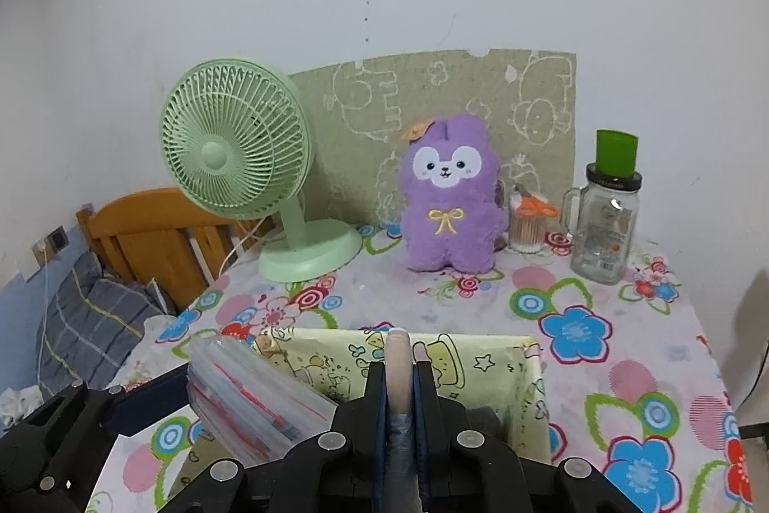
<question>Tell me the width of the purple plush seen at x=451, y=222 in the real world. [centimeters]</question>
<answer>11.9 cm.</answer>
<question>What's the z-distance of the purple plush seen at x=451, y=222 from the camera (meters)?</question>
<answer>0.419 m.</answer>
